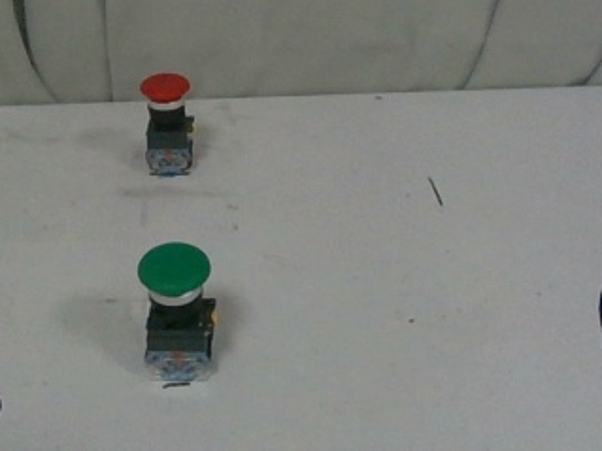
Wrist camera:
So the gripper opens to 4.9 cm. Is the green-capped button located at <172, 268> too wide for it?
no
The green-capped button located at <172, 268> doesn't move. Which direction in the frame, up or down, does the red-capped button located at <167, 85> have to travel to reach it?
down
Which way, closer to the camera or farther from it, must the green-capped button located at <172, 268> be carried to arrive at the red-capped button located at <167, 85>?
farther
